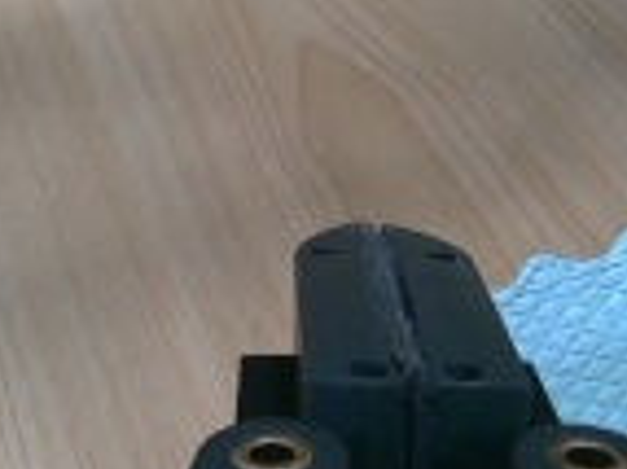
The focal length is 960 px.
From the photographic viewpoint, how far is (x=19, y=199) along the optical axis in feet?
0.607

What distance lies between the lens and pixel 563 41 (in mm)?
211

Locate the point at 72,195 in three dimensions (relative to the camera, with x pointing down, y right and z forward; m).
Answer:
(-0.008, -0.047, 0.186)

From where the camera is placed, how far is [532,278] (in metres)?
0.168

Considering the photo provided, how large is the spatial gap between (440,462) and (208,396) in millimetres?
83

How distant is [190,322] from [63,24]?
0.298 feet

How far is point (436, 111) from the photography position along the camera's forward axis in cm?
19.8

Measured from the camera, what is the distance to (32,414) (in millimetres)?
155

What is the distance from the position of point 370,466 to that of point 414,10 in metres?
0.157

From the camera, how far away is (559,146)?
19.1cm

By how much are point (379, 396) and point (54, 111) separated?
0.142 metres

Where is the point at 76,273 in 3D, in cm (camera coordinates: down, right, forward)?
(0.7, -4.3, 17.3)

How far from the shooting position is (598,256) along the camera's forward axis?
172 millimetres

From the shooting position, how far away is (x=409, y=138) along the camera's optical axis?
0.635ft

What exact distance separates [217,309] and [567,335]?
60mm

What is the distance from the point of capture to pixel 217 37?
215mm

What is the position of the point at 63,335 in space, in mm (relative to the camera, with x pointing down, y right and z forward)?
(18, -44, 165)
